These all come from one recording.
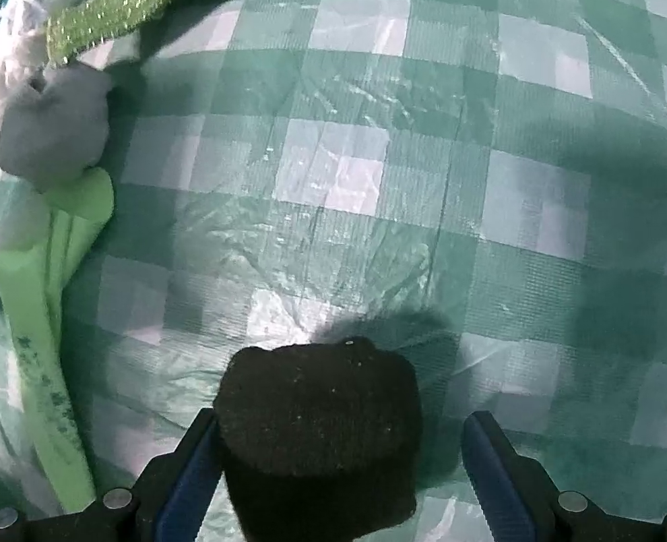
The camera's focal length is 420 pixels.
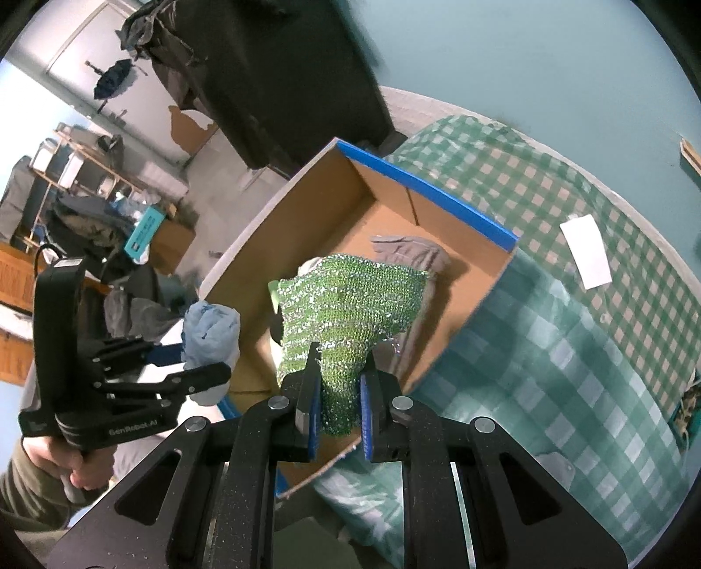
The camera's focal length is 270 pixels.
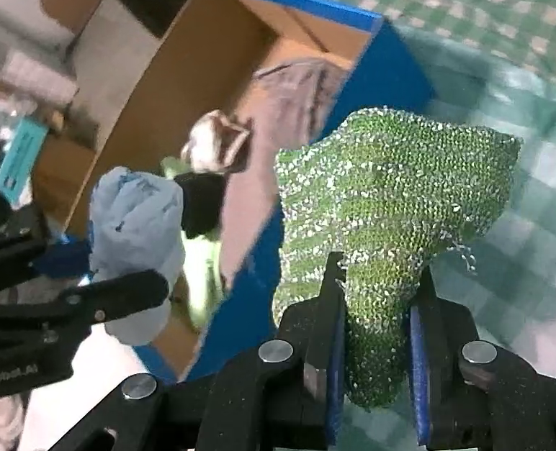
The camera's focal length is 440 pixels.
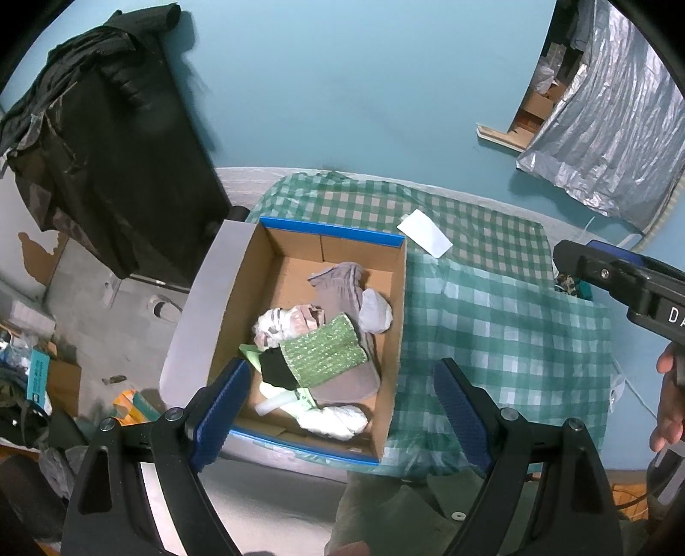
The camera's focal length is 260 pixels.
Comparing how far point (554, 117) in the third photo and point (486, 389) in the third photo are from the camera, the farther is point (554, 117) in the third photo.
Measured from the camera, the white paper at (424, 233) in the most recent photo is 34.8 inches away.
